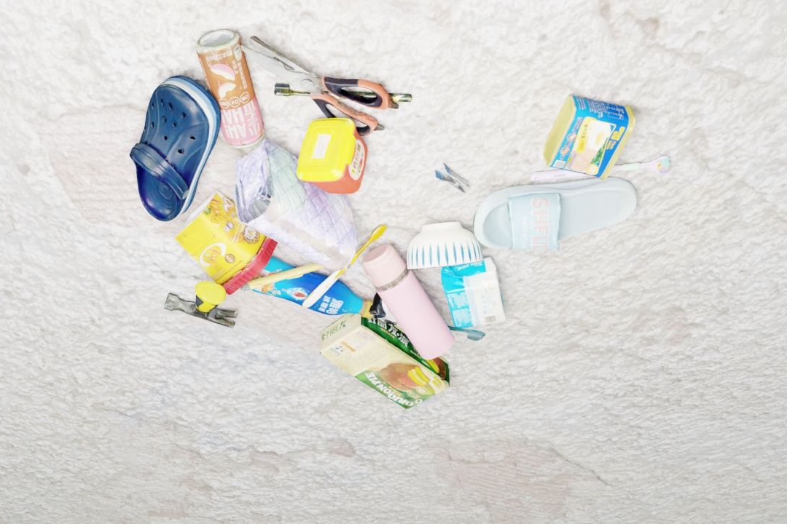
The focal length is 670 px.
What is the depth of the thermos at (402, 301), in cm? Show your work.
Edges: (373, 248), (442, 355)
Actual span across the line of sight: about 20.8 cm
Apparent span = sqrt((442 - 373)^2 + (355 - 248)^2) = 127 px
Depth = focal length * actual span / apparent span = 670 * 20.8 / 127 = 109.7 cm
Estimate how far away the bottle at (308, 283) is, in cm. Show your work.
Edges: (260, 273), (369, 310)
Actual span across the line of sight: about 19.3 cm
Apparent span = sqrt((369 - 260)^2 + (310 - 273)^2) = 115 px
Depth = focal length * actual span / apparent span = 670 * 19.3 / 115 = 112.4 cm
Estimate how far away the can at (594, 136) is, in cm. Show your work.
Edges: (552, 127), (626, 144)
Actual span across the line of sight: about 10.2 cm
Apparent span = sqrt((626 - 552)^2 + (144 - 127)^2) = 76 px
Depth = focal length * actual span / apparent span = 670 * 10.2 / 76 = 89.9 cm
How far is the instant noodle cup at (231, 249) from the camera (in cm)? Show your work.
Edges: (194, 212), (259, 274)
Actual span across the line of sight: about 13.7 cm
Apparent span = sqrt((259 - 194)^2 + (274 - 212)^2) = 90 px
Depth = focal length * actual span / apparent span = 670 * 13.7 / 90 = 102.0 cm
